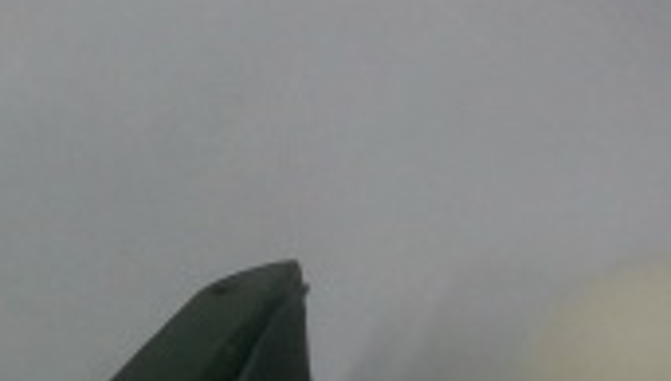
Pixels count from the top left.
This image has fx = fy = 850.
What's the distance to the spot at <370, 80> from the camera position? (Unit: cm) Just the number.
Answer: 16.4
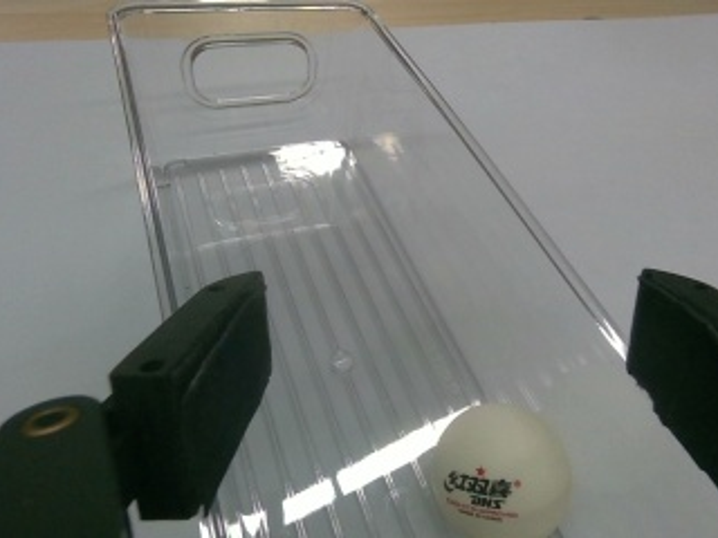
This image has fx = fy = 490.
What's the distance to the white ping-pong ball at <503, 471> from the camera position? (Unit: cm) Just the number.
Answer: 12.3
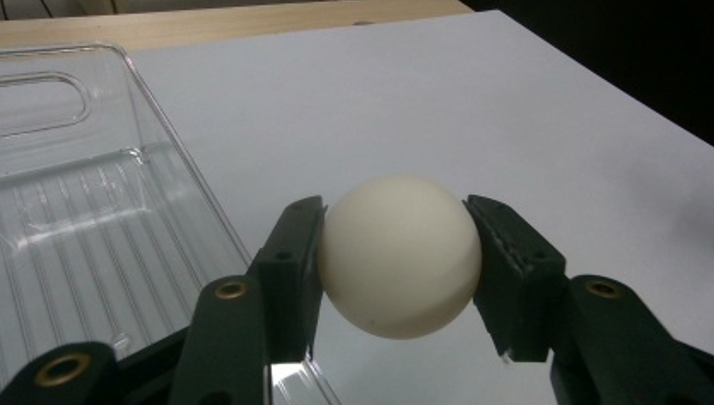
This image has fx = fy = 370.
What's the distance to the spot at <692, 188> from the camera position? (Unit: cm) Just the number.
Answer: 38.3
